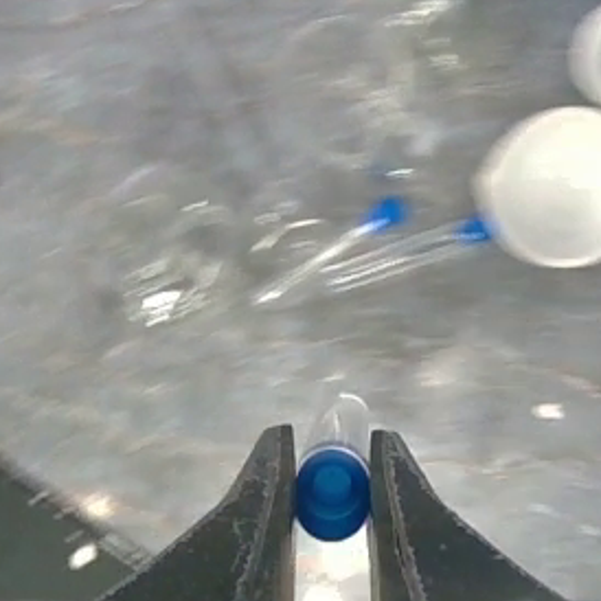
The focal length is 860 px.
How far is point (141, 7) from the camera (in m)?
0.466
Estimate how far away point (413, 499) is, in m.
0.108
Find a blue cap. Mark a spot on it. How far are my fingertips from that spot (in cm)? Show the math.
Where the fingertips would meet: at (335, 448), depth: about 14.9 cm
Blue cap: at (334, 479), depth: about 13.2 cm
Ahead = object depth - fingertip depth = 13.2 - 14.9 = -1.7 cm
Right of the fingertips: about 0.0 cm
Down from the fingertips: about 0.2 cm
Total distance = sqrt(ahead^2 + right^2 + down^2) = sqrt((-1.7)^2 + 0.0^2 + 0.2^2) = 1.7 cm
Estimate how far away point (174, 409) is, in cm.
43.3
